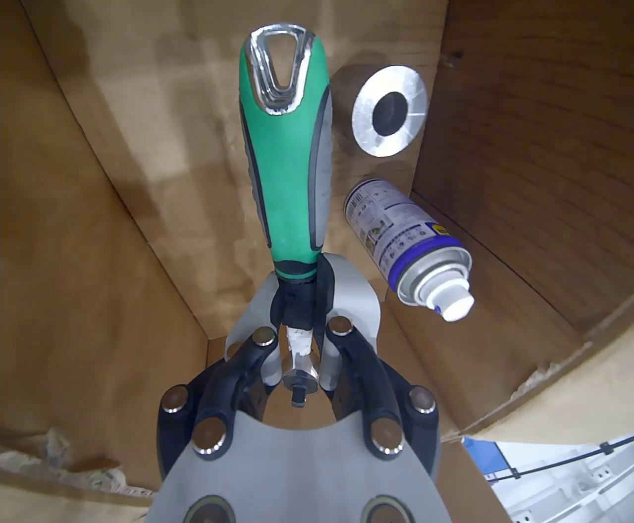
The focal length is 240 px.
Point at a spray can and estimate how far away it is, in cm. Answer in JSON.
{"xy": [411, 238], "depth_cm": 13.2}
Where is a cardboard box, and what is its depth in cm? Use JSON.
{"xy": [520, 124], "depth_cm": 10.1}
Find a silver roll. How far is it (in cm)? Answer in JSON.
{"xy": [389, 113], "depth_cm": 11.8}
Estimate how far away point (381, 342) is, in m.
0.25
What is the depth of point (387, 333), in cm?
25.9
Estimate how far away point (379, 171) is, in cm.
18.5
